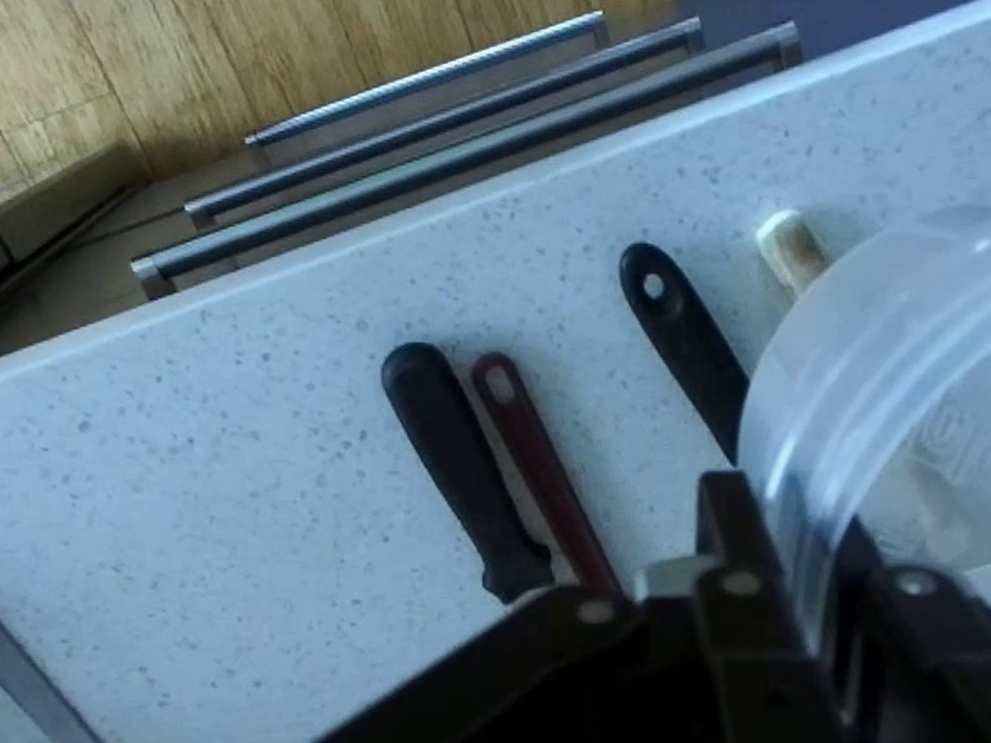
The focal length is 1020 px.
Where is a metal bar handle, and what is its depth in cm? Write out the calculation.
Position in the image: (772, 47)
Endpoints: (139, 281), (798, 43)
Span in pixels = √((798 - 139)² + (281 - 43)²) = 701 px
Actual span ≈ 32.8 cm
Depth = focal length × actual span / span in pixels = 1020 × 32.8 / 701 = 47.7 cm
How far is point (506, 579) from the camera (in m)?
0.47
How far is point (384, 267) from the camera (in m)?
0.41
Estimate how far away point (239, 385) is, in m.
0.42
